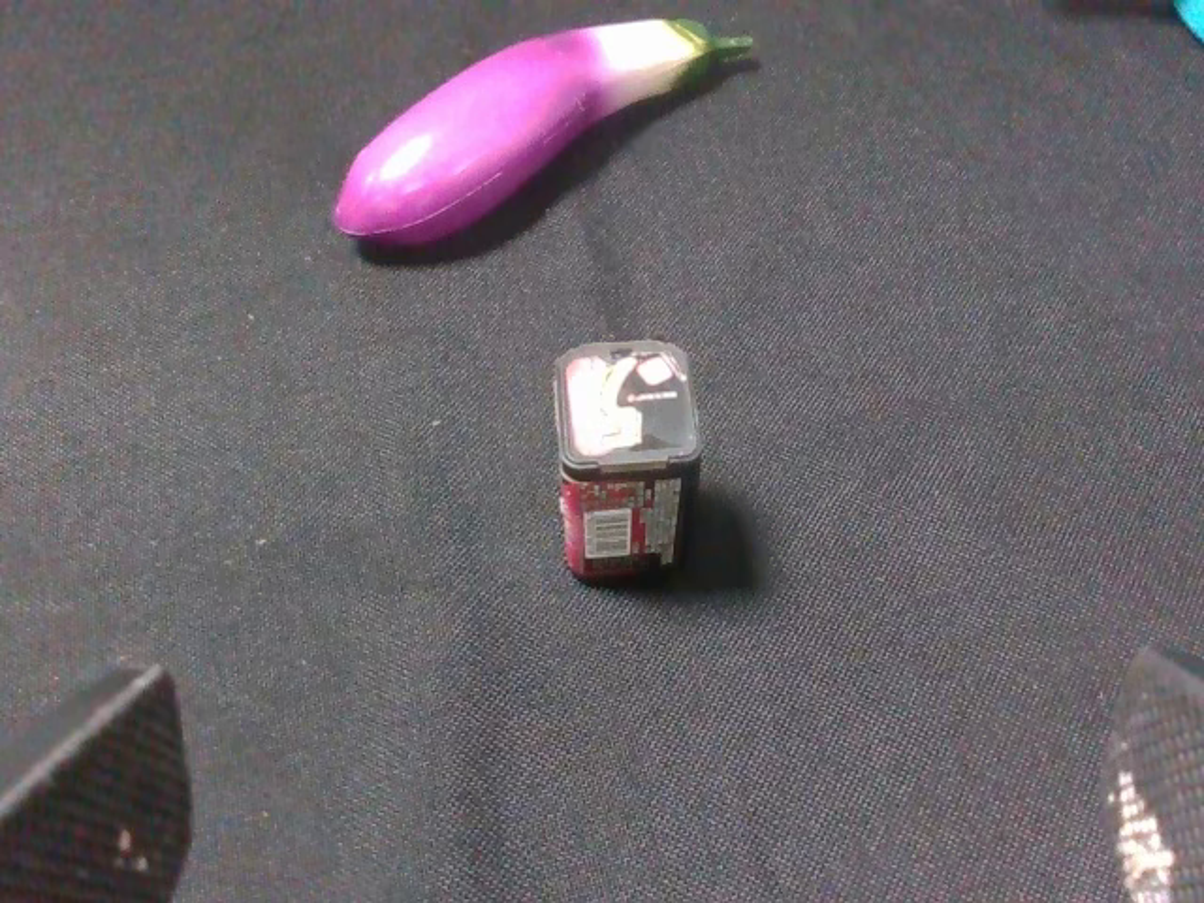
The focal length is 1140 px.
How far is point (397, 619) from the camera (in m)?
0.389
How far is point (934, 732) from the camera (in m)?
0.370
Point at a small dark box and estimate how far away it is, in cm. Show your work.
Position in the image: (631, 461)
Endpoints: (558, 464), (701, 455)
Apparent size = √((701 − 558)² + (464 − 455)²) = 143 px
Actual size ≈ 4.2 cm
Distance from the camera = focal length × actual size ÷ apparent size = 1140 × 4.2 ÷ 143 = 33.5 cm
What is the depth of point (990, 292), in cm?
46.7
